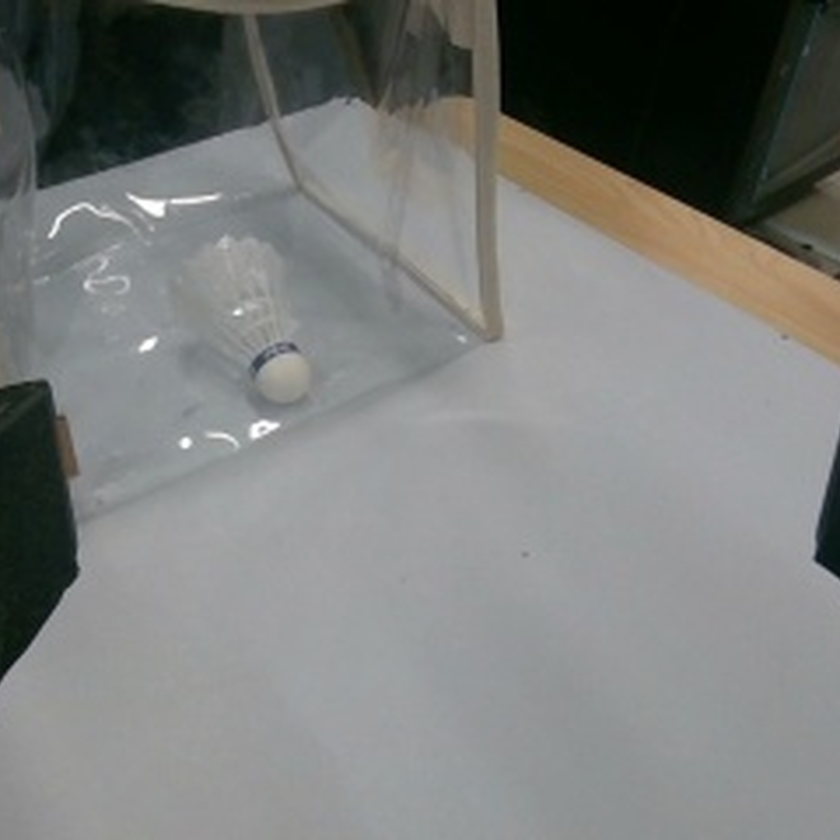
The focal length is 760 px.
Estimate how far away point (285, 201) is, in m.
0.507
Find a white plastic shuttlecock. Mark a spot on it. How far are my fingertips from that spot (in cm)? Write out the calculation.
Where the fingertips would meet: pixel (450, 464), depth ≈ 11.2 cm
White plastic shuttlecock: pixel (229, 299), depth ≈ 36.3 cm
Ahead = object depth - fingertip depth = 36.3 - 11.2 = 25.1 cm
Right of the fingertips ≈ -8.6 cm
Down from the fingertips ≈ -6.4 cm
Straight-line distance = sqrt(ahead^2 + right^2 + down^2) = sqrt(25.1^2 + (-8.6)^2 + (-6.4)^2) = 27.3 cm
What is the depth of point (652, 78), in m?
1.334
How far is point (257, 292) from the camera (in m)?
0.367
